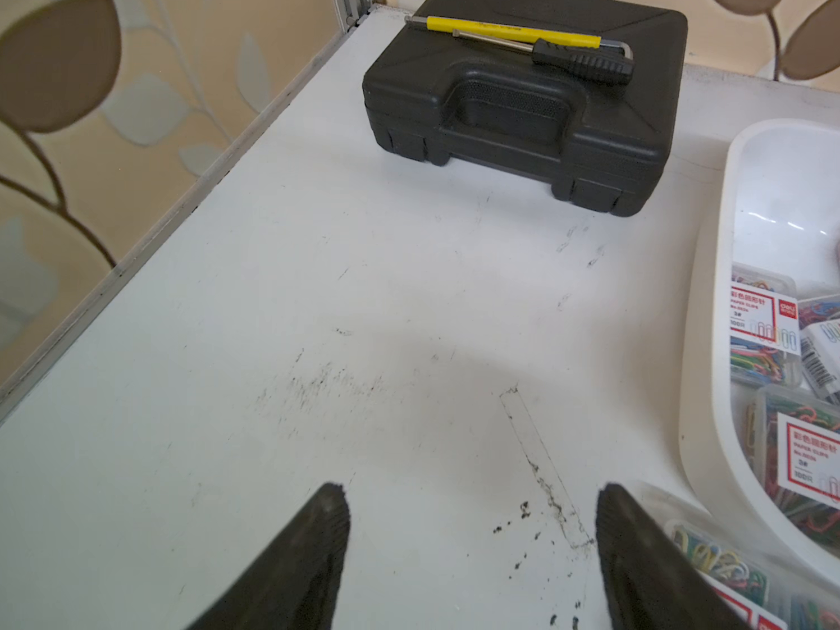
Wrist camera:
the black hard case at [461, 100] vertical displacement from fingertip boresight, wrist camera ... up 8.1 centimeters
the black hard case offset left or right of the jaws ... left 0.9 centimeters
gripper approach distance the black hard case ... 26.5 centimeters
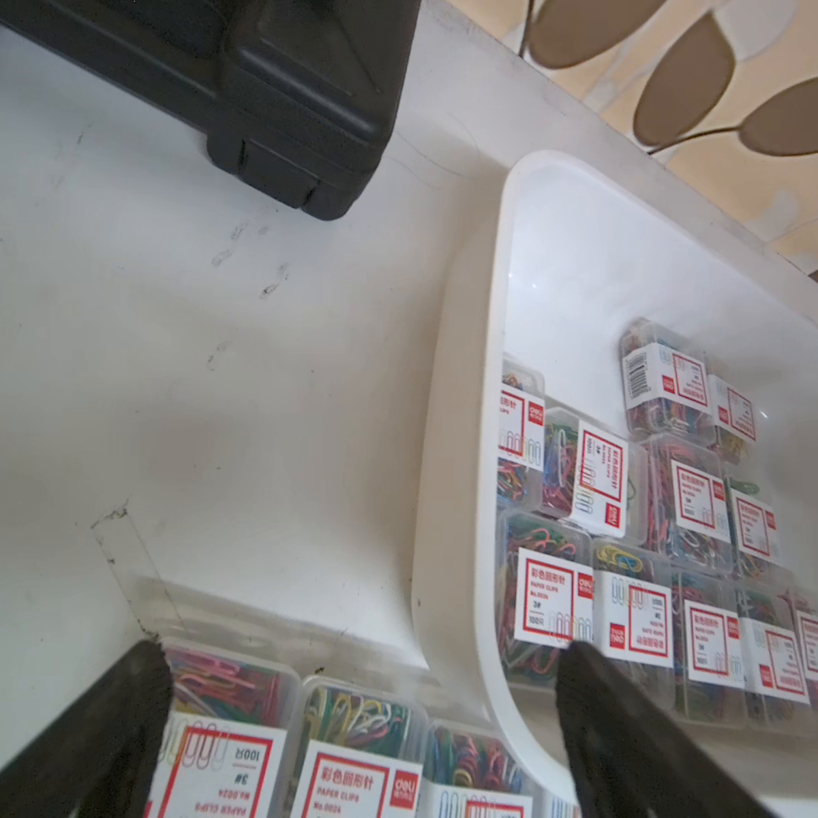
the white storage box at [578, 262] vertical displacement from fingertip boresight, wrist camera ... up 3.8 centimeters
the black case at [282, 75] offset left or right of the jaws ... left 3.1 centimeters
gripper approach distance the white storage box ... 21.5 centimeters
